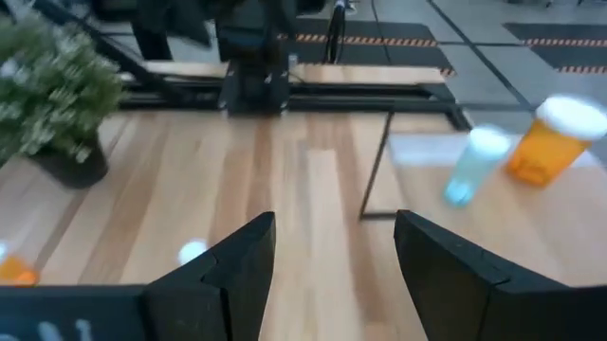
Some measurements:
Q1. Relative to my gripper, is the orange bottle at (570, 123) on the left or the right? Answer in a sentence.
A1. The side of the gripper that the orange bottle at (570, 123) is on is the right.

Q2. In the end effector's frame, where vertically is the orange bottle at (570, 123) compared with the gripper's line of pointing (cm)? Roughly is fine. Answer in a sentence.
A2. Relative to where the jaws point in the wrist view, the orange bottle at (570, 123) is 1 cm up.

Q3. Depth to the orange bottle at (570, 123), please. Answer in cm. Roughly is fine. Answer in a sentence.
A3. From the viewpoint of this photo, the orange bottle at (570, 123) is 22 cm away.

